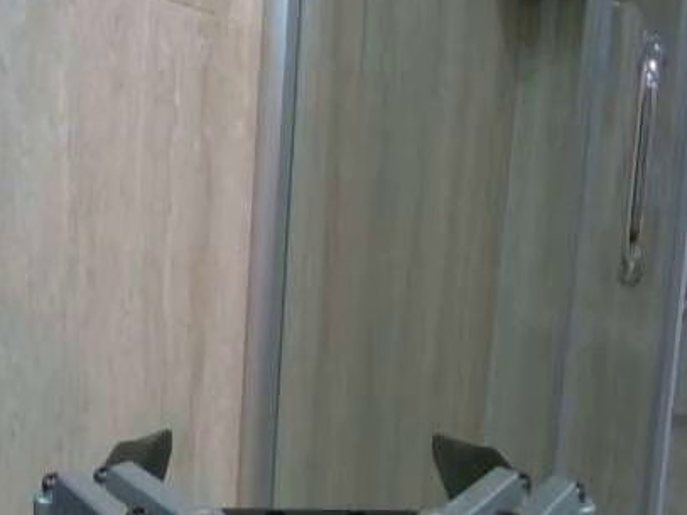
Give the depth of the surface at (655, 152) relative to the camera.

504 millimetres

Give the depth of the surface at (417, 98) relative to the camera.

616 millimetres

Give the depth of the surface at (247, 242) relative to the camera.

711 millimetres

